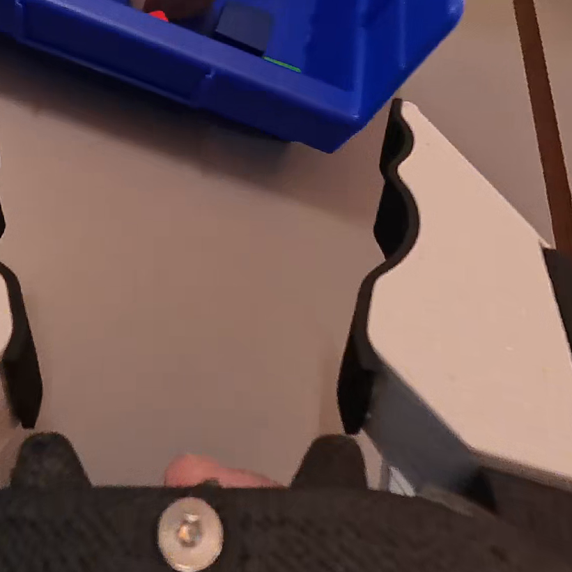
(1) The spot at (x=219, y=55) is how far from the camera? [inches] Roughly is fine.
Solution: approx. 8 in
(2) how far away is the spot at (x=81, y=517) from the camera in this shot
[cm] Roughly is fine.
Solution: approx. 6 cm
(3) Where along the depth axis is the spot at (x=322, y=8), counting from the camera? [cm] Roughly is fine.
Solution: approx. 29 cm
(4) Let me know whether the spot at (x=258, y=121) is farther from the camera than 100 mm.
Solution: yep
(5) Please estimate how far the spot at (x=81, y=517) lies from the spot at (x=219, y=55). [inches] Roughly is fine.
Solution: approx. 7 in
